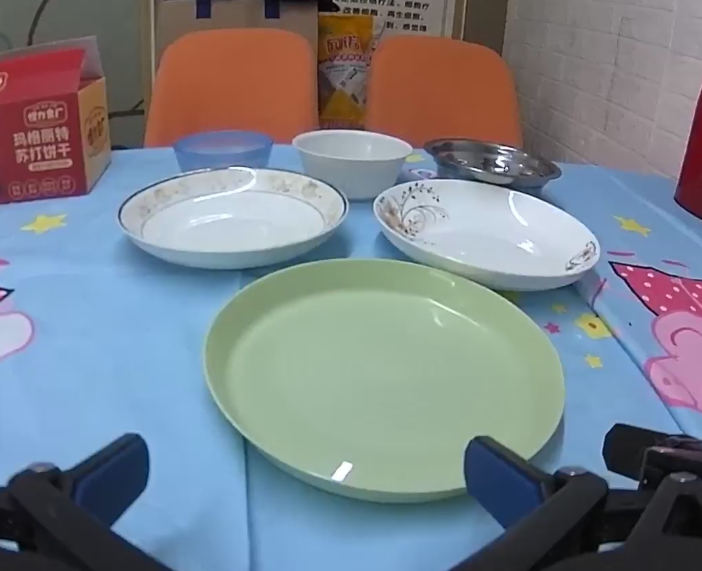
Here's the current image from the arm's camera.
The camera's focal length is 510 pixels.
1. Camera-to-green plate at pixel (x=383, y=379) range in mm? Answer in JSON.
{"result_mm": 258}
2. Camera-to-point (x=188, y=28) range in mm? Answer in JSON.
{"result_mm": 1155}
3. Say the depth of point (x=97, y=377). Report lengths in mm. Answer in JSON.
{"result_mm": 238}
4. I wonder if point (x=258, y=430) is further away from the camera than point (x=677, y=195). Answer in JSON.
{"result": false}
